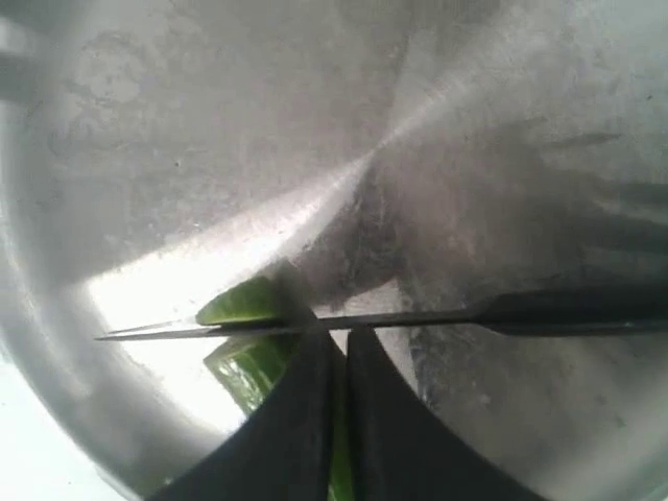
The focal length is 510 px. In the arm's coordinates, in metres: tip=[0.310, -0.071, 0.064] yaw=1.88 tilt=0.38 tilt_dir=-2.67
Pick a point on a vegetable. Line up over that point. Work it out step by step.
Vegetable: at (241, 304)
Where the gripper would land: (346, 329)
Gap right in the image ≈ -0.028 m
Gap up in the image ≈ 0.011 m
Image right, in the arm's axes = (cos(yaw), sin(yaw)) = (cos(1.88), sin(1.88)) = (-0.304, 0.953)
Image up, in the arm's axes = (-sin(yaw), cos(yaw)) = (-0.953, -0.304)
Move = gap right · image right + gap up · image up = -0.028 · (-0.304, 0.953) + 0.011 · (-0.953, -0.304) = (-0.002, -0.030) m
Target = tip + move = (0.310, -0.071) + (-0.002, -0.030) = (0.308, -0.101) m
Distance to move = √((-0.002)² + (-0.030)²) = 0.030 m
Lined up to begin with (within 0.02 m)? 0.030 ≥ 0.02, so no
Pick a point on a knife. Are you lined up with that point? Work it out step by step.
Knife: at (418, 317)
Where the gripper would land: (346, 329)
Gap right in the image ≈ 0.022 m
Gap up in the image ≈ 0.003 m
Image right, in the arm's axes = (cos(yaw), sin(yaw)) = (cos(1.88), sin(1.88)) = (-0.304, 0.953)
Image up, in the arm's axes = (-sin(yaw), cos(yaw)) = (-0.953, -0.304)
Move = gap right · image right + gap up · image up = 0.022 · (-0.304, 0.953) + 0.003 · (-0.953, -0.304) = (-0.010, 0.020) m
Target = tip + move = (0.310, -0.071) + (-0.010, 0.020) = (0.300, -0.051) m
Distance to move = √((-0.010)² + 0.020²) = 0.022 m
Lined up (within 0.02 m)? 0.022 ≥ 0.02, so no
